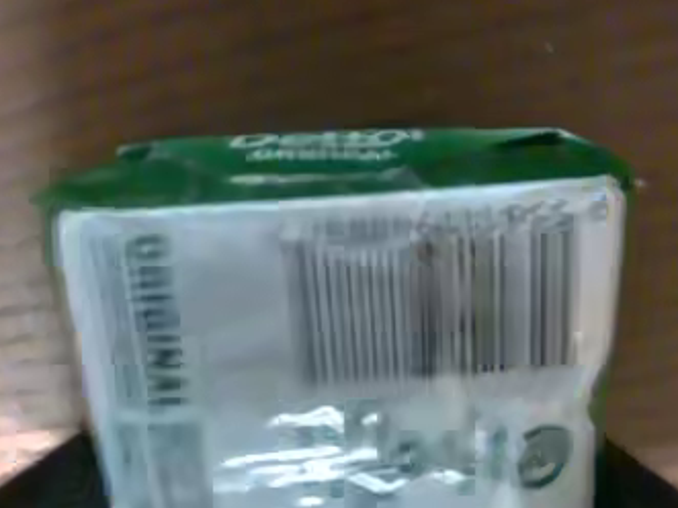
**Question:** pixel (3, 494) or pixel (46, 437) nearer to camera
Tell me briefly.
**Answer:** Should be pixel (3, 494).

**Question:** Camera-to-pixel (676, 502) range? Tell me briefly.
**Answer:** Close to 2.8in.

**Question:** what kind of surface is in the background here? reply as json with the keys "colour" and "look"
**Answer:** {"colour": "brown", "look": "wood-like"}

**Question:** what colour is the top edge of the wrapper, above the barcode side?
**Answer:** the top edge of the wrapper is green.

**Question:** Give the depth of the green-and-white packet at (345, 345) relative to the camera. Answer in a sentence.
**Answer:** Its depth is about 2.4in.

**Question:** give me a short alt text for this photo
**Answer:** blurry close-up of a wrapped packet with a barcode

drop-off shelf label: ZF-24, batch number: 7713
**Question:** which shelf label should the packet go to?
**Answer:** it should go to shelf ZF-24.

